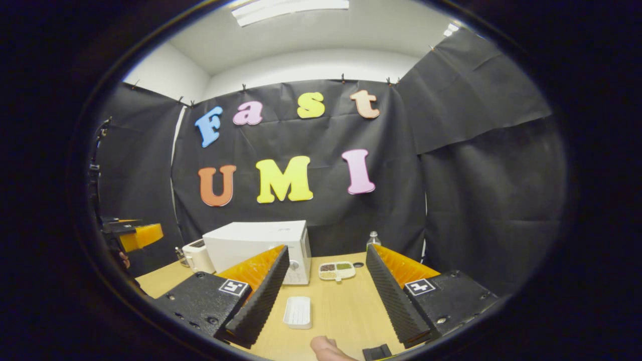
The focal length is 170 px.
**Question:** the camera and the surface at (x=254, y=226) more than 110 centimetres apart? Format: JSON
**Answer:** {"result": false}

